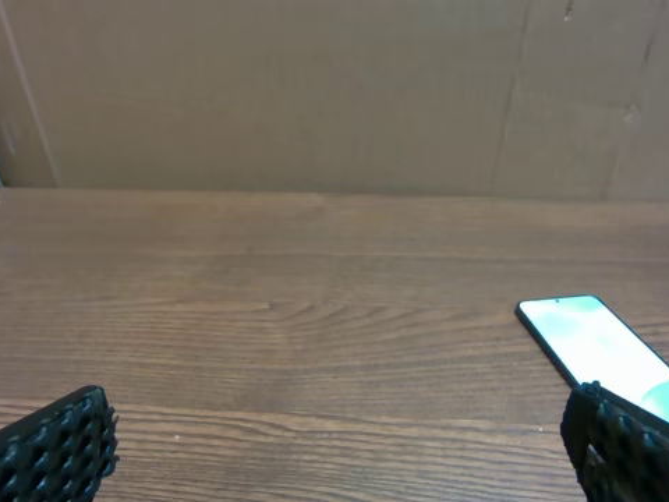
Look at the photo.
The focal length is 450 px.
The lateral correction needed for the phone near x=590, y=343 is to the right.
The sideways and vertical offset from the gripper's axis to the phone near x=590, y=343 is 199mm to the right and 142mm down.
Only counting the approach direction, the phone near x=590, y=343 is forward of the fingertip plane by 207mm.
